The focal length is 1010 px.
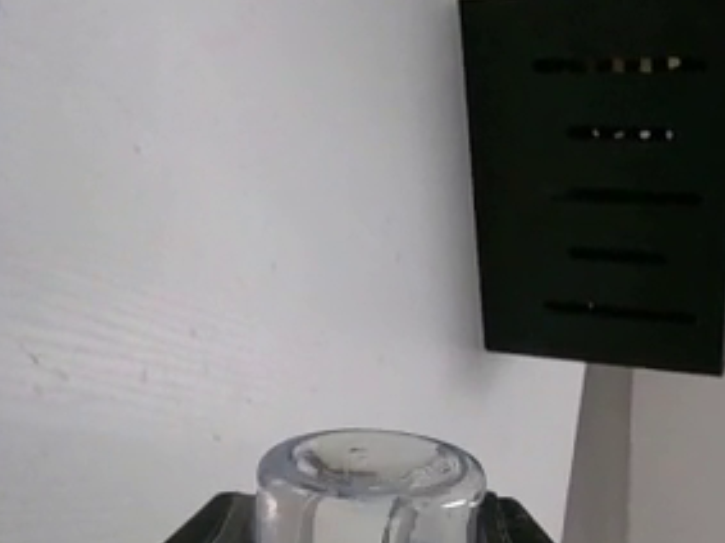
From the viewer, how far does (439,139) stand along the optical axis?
0.477 m

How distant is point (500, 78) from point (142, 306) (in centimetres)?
25.9

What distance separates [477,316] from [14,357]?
32.9 centimetres

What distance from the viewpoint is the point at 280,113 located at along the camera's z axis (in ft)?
1.157

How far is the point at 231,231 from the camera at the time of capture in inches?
12.99

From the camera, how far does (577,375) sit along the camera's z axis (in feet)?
2.482

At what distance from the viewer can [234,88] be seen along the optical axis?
328 millimetres

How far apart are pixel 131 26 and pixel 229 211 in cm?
6.7

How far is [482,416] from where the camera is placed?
1.847 ft

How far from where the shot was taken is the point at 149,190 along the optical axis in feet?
0.957

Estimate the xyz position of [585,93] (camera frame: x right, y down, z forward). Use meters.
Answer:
(0.104, -0.082, 0.477)

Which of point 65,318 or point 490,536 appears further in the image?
point 65,318

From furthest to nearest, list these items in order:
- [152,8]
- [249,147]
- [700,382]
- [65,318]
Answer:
1. [700,382]
2. [249,147]
3. [152,8]
4. [65,318]

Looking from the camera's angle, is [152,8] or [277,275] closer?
[152,8]

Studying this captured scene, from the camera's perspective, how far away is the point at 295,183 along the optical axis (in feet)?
1.193

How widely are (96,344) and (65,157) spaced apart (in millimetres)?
50

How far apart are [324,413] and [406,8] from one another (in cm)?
17.4

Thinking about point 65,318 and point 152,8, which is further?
point 152,8

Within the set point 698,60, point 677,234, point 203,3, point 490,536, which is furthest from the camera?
point 677,234

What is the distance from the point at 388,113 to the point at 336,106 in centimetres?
4.5

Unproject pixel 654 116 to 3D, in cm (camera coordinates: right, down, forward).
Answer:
(13.4, -7.0, 46.5)

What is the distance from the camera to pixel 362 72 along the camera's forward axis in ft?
1.333

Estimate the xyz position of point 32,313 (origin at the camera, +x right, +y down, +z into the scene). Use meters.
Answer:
(-0.082, 0.011, 0.252)
